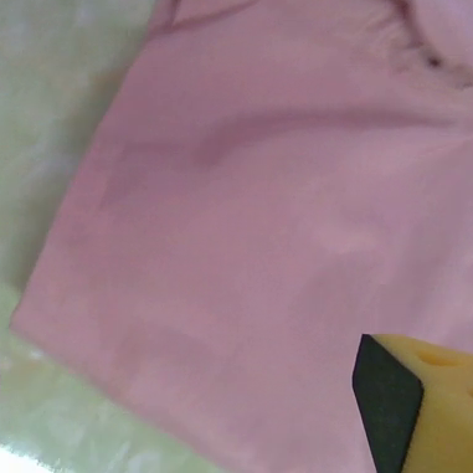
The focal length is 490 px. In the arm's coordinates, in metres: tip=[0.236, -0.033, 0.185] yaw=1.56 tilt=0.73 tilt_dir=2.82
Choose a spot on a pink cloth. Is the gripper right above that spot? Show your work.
Pink cloth: at (323, 163)
Going straight down, the gripper lands at: (88, 285)
Gap right in the image: about 0.141 m
Gap up in the image: about 0.075 m
Image right, in the arm's axes = (cos(yaw), sin(yaw)) = (cos(1.56), sin(1.56)) = (0.011, 1.000)
Image up, in the arm's axes = (-sin(yaw), cos(yaw)) = (-1.000, 0.011)
Move = gap right * image right + gap up * image up = 0.141 * (0.011, 1.000) + 0.075 * (-1.000, 0.011) = (-0.073, 0.142) m
Target = tip + move = (0.236, -0.033) + (-0.073, 0.142) = (0.163, 0.109) m
Distance to move = sqrt((-0.073)^2 + 0.142^2) = 0.160 m
Lined up (within 0.02 m)? 0.160 >= 0.02, so no
